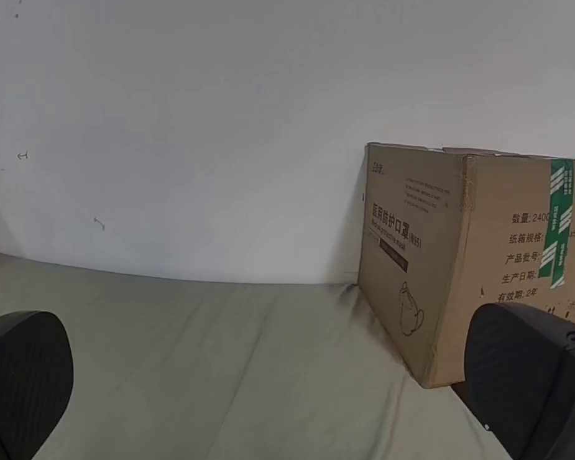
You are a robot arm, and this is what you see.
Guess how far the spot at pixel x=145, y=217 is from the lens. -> About 45.5 inches.
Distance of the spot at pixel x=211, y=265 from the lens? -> About 48.1 inches.
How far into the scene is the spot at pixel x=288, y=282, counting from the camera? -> About 49.9 inches.
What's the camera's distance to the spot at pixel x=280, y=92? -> About 42.9 inches.
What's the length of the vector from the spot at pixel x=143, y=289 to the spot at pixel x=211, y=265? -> About 9.8 inches.
